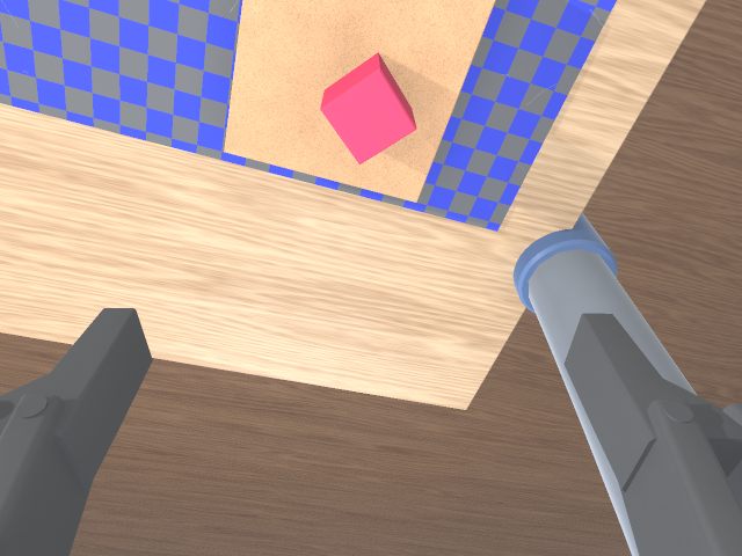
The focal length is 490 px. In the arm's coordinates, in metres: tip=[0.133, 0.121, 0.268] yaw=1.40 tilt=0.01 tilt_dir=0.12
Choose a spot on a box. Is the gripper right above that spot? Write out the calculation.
Box: pixel (325, 52)
Spot straight below the gripper: (362, 86)
Gap right in the image ≈ -0.025 m
Gap up in the image ≈ 0.008 m
Image right, in the arm's axes = (cos(yaw), sin(yaw)) = (cos(1.40), sin(1.40)) = (0.170, 0.985)
Image up, in the arm's axes = (-sin(yaw), cos(yaw)) = (-0.985, 0.170)
Move = gap right × image right + gap up × image up = -0.025 × (0.170, 0.985) + 0.008 × (-0.985, 0.170) = (-0.012, -0.023) m
Goal = tip + move = (0.133, 0.121) + (-0.012, -0.023) = (0.121, 0.098) m
Distance to move = √((-0.012)² + (-0.023)²) = 0.026 m
Lined up (within 0.02 m)? 0.026 ≥ 0.02, so no
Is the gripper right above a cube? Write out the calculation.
Cube: pixel (368, 109)
Spot straight below the gripper: (362, 86)
Gap right in the image ≈ 0.003 m
Gap up in the image ≈ -0.014 m
Image right, in the arm's axes = (cos(yaw), sin(yaw)) = (cos(1.40), sin(1.40)) = (0.170, 0.985)
Image up, in the arm's axes = (-sin(yaw), cos(yaw)) = (-0.985, 0.170)
Move = gap right × image right + gap up × image up = 0.003 × (0.170, 0.985) + (-0.014) × (-0.985, 0.170) = (0.014, 0.001) m
Goal = tip + move = (0.133, 0.121) + (0.014, 0.001) = (0.147, 0.122) m
Distance to move = √(0.014² + 0.001²) = 0.014 m
Lined up (within 0.02 m)? 0.014 < 0.02, so yes
